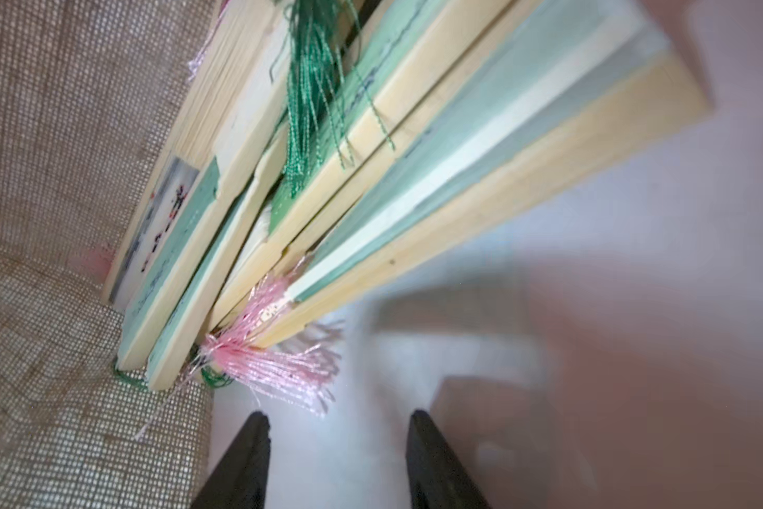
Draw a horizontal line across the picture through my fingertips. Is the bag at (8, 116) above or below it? above
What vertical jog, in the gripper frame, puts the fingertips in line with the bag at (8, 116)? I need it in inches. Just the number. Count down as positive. -2.2
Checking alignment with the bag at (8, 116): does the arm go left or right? left
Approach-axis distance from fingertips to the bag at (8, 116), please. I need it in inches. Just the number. 4.2
